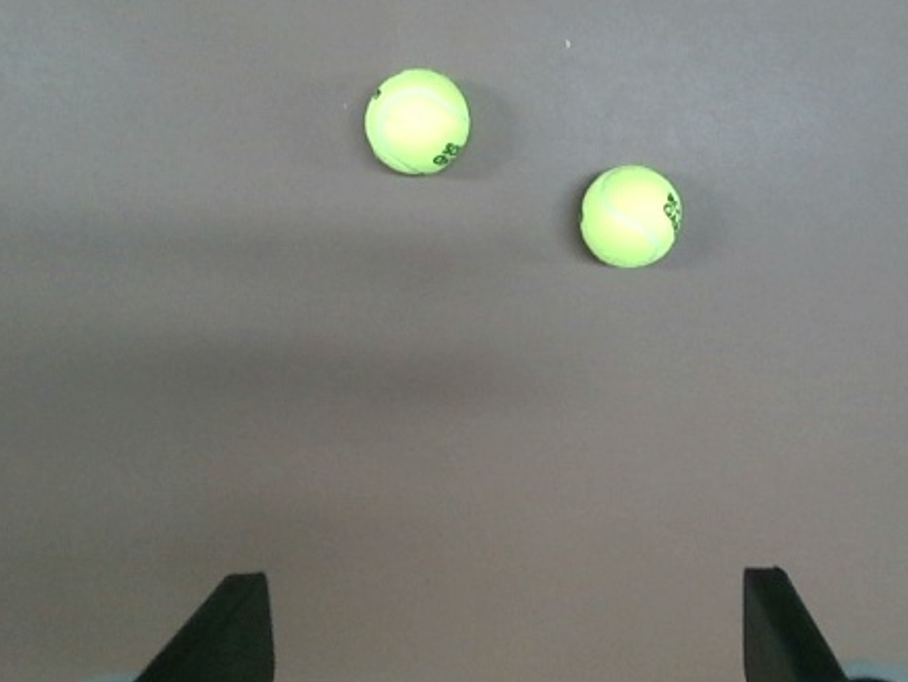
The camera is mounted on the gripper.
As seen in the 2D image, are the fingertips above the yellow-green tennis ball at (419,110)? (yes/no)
No.

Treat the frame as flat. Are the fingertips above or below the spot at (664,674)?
Above.

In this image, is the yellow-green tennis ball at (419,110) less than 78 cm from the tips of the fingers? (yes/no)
Yes.

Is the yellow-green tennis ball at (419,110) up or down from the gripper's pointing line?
Up.

